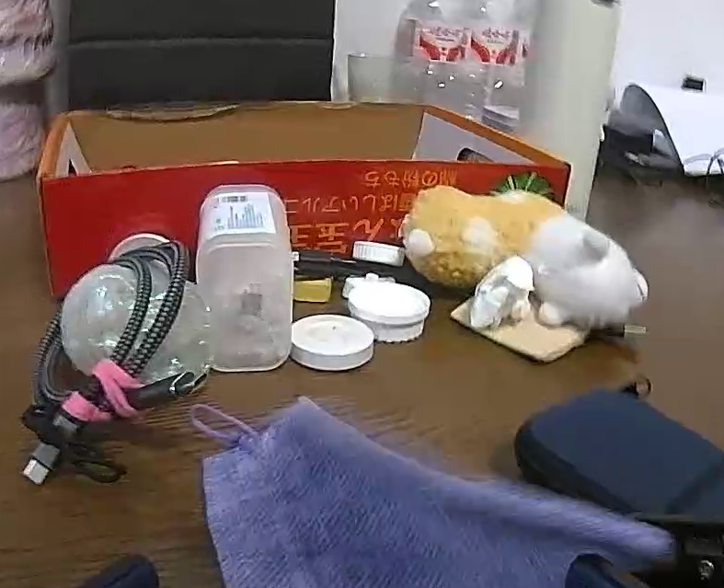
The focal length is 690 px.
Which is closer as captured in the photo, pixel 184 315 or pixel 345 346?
pixel 184 315

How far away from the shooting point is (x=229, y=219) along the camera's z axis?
0.295 metres

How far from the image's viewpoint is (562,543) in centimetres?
16.3

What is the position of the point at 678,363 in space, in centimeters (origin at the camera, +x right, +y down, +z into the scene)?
(17.1, 3.4, 34.5)

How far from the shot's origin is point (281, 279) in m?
0.288

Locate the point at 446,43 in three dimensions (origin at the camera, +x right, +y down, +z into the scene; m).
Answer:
(0.092, -0.280, 0.729)

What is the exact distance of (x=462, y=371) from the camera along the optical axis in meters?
0.315

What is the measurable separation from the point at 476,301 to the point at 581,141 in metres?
0.205

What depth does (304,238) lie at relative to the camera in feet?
1.294

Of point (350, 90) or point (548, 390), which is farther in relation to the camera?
point (350, 90)

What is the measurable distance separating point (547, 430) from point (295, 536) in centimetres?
9.9

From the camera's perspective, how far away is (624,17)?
0.825 metres

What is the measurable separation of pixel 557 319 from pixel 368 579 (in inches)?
7.90

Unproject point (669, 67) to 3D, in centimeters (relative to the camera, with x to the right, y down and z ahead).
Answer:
(43.0, -33.4, 87.6)

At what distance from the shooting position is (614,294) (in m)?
0.330

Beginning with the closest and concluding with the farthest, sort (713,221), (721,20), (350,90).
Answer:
(713,221) → (350,90) → (721,20)

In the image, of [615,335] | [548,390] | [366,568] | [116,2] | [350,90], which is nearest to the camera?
[366,568]

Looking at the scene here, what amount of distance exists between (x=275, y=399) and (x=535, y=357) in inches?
5.09

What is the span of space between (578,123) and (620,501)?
33.9 centimetres

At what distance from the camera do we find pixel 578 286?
333mm

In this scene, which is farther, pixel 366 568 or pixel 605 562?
pixel 366 568

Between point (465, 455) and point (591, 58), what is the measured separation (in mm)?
324

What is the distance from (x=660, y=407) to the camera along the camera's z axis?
0.990ft
